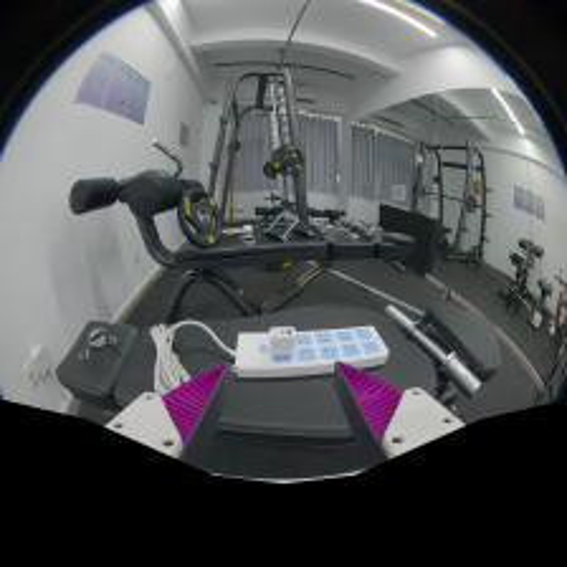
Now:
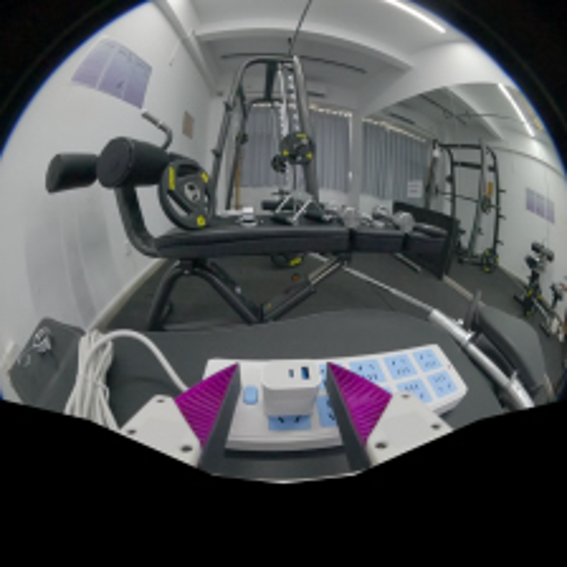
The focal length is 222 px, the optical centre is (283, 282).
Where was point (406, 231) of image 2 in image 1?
[376, 242]
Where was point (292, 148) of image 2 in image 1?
[282, 160]
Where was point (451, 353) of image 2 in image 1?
[390, 334]
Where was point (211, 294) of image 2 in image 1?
[213, 296]
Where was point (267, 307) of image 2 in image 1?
[263, 305]
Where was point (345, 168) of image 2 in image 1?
[334, 171]
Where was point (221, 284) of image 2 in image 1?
[227, 288]
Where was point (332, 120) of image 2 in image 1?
[322, 124]
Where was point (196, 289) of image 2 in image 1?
[199, 291]
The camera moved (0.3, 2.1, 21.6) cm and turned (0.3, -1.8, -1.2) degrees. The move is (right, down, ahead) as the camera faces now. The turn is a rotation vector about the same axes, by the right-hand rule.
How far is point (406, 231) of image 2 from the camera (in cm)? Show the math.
Same point in image 1: (376, 242)
Lens distortion: too large to triangulate
Depth by eye ≈ 74.2 cm
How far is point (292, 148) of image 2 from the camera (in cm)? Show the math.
Same point in image 1: (282, 160)
Lens distortion: too large to triangulate
Depth by eye ≈ 168.4 cm
